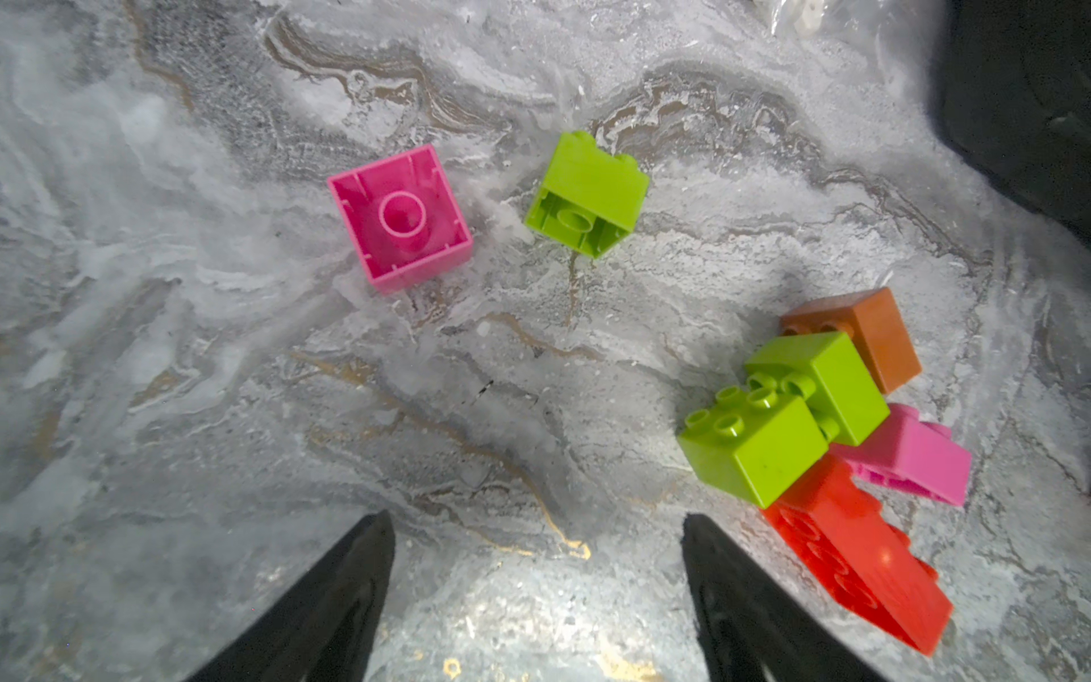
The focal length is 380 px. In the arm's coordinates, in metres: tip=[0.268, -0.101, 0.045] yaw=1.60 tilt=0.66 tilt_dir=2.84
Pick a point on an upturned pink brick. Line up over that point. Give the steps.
Upturned pink brick: at (403, 217)
Where the gripper would land: (510, 495)
Offset right in the image ≈ -0.038 m
Offset up in the image ≈ 0.084 m
Image right, in the arm's axes = (cos(yaw), sin(yaw)) = (cos(1.60), sin(1.60)) = (-0.029, 1.000)
Image up, in the arm's axes = (-sin(yaw), cos(yaw)) = (-1.000, -0.029)
Move = offset right × image right + offset up × image up = -0.038 × (-0.029, 1.000) + 0.084 × (-1.000, -0.029) = (-0.083, -0.040) m
Goal = tip + move = (0.268, -0.101) + (-0.083, -0.040) = (0.185, -0.141) m
Length of the move = √((-0.083)² + (-0.040)²) = 0.092 m
Lined up before the move (within 0.02 m)? 0.092 ≥ 0.02, so no
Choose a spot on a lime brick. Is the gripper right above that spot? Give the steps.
Lime brick: at (588, 195)
Where the gripper would land: (510, 495)
Offset right in the image ≈ 0.018 m
Offset up in the image ≈ 0.090 m
Image right, in the arm's axes = (cos(yaw), sin(yaw)) = (cos(1.60), sin(1.60)) = (-0.029, 1.000)
Image up, in the arm's axes = (-sin(yaw), cos(yaw)) = (-1.000, -0.029)
Move = offset right × image right + offset up × image up = 0.018 × (-0.029, 1.000) + 0.090 × (-1.000, -0.029) = (-0.091, 0.015) m
Goal = tip + move = (0.268, -0.101) + (-0.091, 0.015) = (0.177, -0.086) m
Length of the move = √((-0.091)² + 0.015²) = 0.092 m
Lined up (within 0.02 m)? 0.092 ≥ 0.02, so no
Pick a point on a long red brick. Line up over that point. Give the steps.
Long red brick: at (857, 561)
Where the gripper would land: (510, 495)
Offset right in the image ≈ 0.108 m
Offset up in the image ≈ -0.017 m
Image right, in the arm's axes = (cos(yaw), sin(yaw)) = (cos(1.60), sin(1.60)) = (-0.029, 1.000)
Image up, in the arm's axes = (-sin(yaw), cos(yaw)) = (-1.000, -0.029)
Move = offset right × image right + offset up × image up = 0.108 × (-0.029, 1.000) + (-0.017) × (-1.000, -0.029) = (0.014, 0.108) m
Goal = tip + move = (0.268, -0.101) + (0.014, 0.108) = (0.282, 0.007) m
Length of the move = √(0.014² + 0.108²) = 0.109 m
Lined up before the move (within 0.02 m)? 0.109 ≥ 0.02, so no
